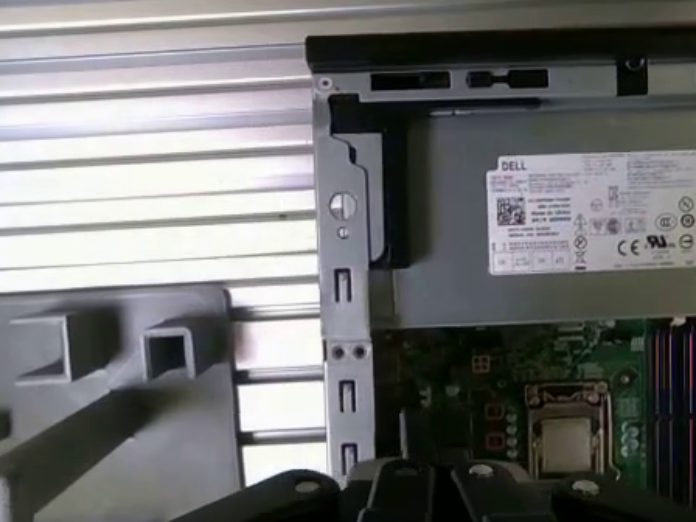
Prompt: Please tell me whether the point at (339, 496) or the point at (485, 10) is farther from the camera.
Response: The point at (485, 10).

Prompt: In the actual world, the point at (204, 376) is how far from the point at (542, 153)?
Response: Around 25.4 cm.

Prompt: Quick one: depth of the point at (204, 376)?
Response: Around 38.3 cm.

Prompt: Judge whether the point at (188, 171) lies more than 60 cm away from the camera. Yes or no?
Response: No.

